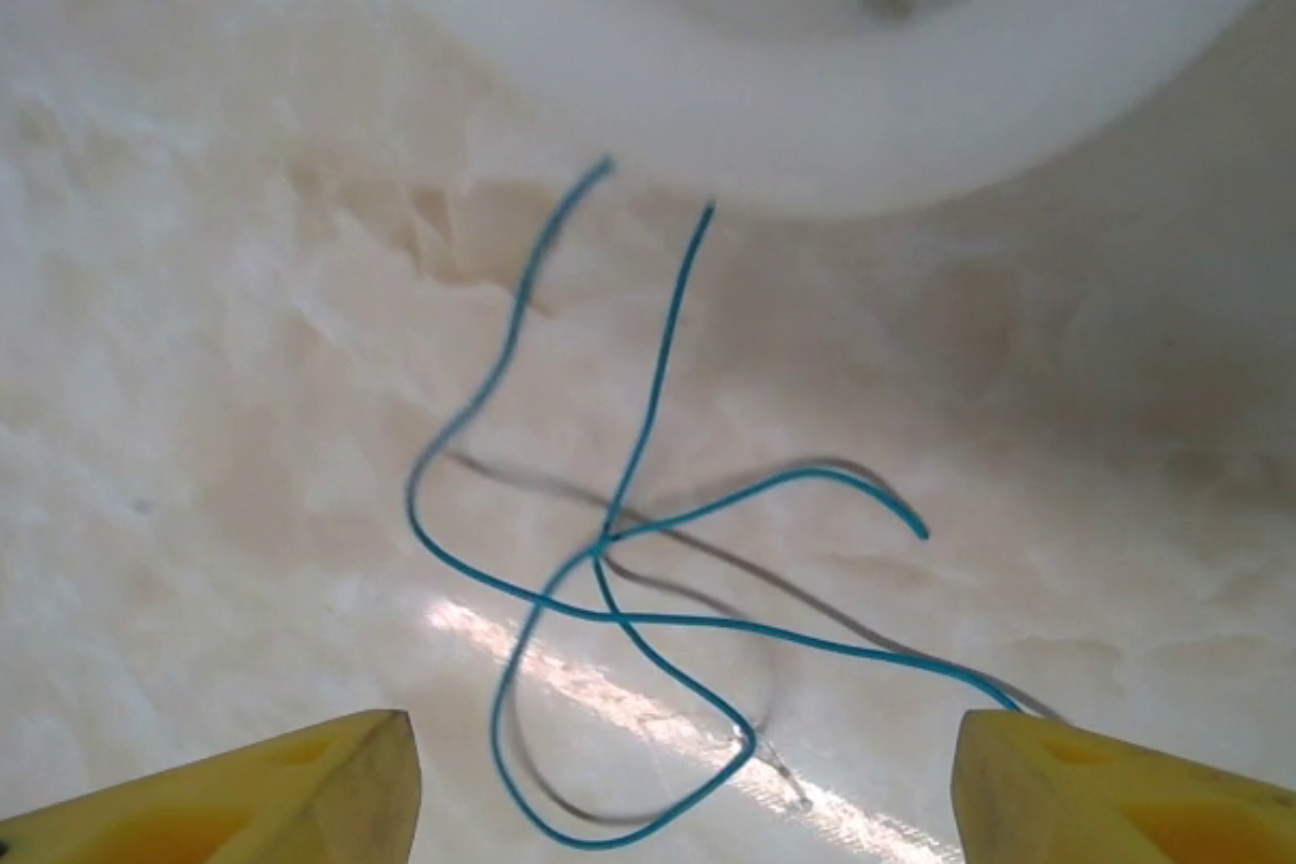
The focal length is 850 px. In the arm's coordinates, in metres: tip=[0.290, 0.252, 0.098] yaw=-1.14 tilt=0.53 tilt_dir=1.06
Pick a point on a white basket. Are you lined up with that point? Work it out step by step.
White basket: pixel (783, 59)
Where the gripper would land: (820, 594)
Error right in the image ≈ -0.006 m
Error up in the image ≈ 0.107 m
Image right, in the arm's axes = (cos(yaw), sin(yaw)) = (cos(-1.14), sin(-1.14)) = (0.418, -0.909)
Image up, in the arm's axes = (-sin(yaw), cos(yaw)) = (0.909, 0.418)
Move = error right * image right + error up * image up = -0.006 * (0.418, -0.909) + 0.107 * (0.909, 0.418) = (0.095, 0.050) m
Goal = tip + move = (0.290, 0.252) + (0.095, 0.050) = (0.385, 0.302) m
Distance to move = sqrt(0.095^2 + 0.050^2) = 0.107 m
Lined up (within 0.02 m)? 0.107 >= 0.02, so no
